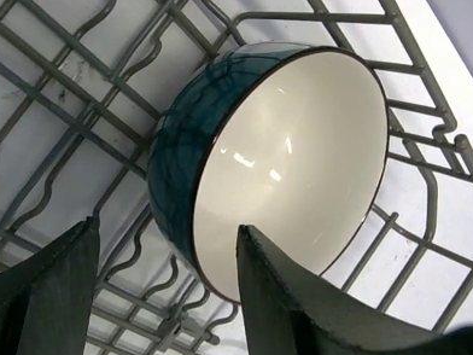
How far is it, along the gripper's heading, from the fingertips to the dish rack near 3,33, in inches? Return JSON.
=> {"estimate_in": 3.1}
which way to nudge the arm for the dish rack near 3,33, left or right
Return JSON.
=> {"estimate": "left"}
